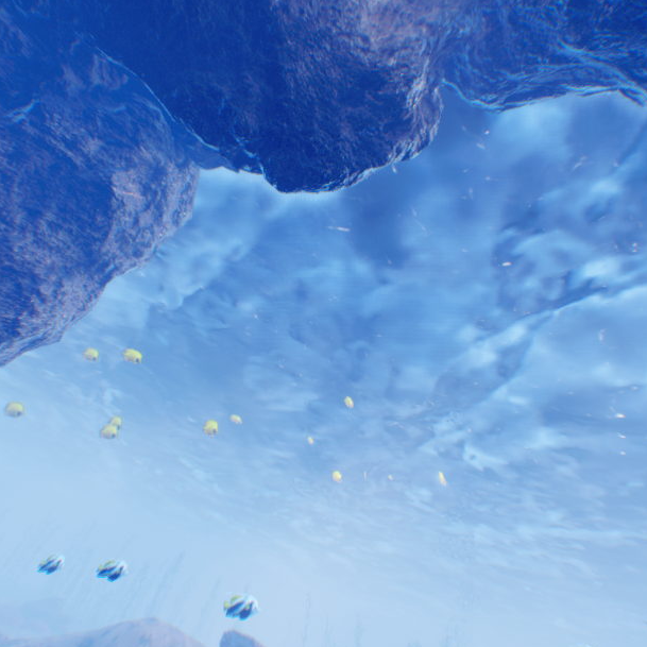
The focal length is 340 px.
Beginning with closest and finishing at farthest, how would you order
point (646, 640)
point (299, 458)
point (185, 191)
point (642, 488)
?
point (185, 191), point (642, 488), point (299, 458), point (646, 640)

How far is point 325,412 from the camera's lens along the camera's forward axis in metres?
17.5

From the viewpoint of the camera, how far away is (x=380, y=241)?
32.2 feet

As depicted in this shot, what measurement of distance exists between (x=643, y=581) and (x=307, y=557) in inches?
1406

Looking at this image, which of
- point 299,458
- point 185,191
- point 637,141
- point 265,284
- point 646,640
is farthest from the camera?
point 646,640

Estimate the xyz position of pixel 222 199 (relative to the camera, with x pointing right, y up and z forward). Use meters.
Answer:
(-3.06, 3.77, 10.20)

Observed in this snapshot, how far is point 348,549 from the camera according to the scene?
120ft

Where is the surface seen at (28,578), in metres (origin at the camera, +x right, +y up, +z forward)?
(-50.39, -43.43, 57.91)

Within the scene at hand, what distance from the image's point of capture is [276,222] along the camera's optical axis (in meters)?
10.3

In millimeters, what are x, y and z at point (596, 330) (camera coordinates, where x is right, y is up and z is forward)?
(7982, -208, 10041)

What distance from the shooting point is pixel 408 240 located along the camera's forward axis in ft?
31.4

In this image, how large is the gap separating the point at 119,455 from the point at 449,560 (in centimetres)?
3285

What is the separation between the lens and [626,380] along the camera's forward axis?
11.0 meters

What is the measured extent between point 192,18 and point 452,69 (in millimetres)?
4332

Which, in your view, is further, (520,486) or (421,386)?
(520,486)

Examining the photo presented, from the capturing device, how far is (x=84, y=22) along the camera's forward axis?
211 inches

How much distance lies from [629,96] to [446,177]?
3338 millimetres

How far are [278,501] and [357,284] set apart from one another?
88.7 ft

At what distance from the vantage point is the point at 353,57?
15.6 ft

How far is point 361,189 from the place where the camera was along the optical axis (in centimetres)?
889

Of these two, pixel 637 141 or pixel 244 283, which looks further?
pixel 244 283

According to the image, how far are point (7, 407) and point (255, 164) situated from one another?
1182 centimetres

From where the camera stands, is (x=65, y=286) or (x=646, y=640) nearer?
(x=65, y=286)
